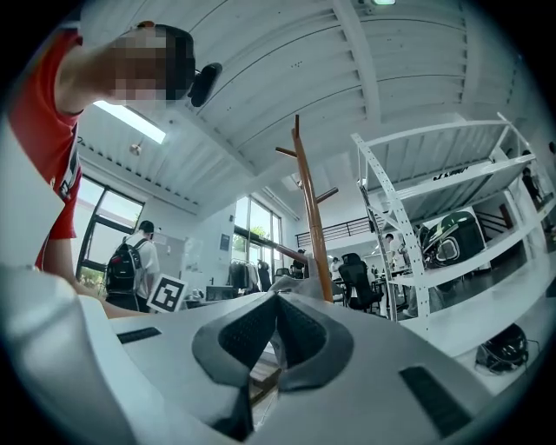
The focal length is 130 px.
depth to point (354, 268) - 1.6 m
point (197, 202) observed depth - 2.8 m
camera depth of point (350, 242) - 5.7 m
deeper of point (161, 171) and point (327, 143) - point (161, 171)
distance point (187, 182) to point (354, 268) - 3.2 m
point (187, 182) observed depth - 2.2 m
point (334, 122) depth - 1.4 m
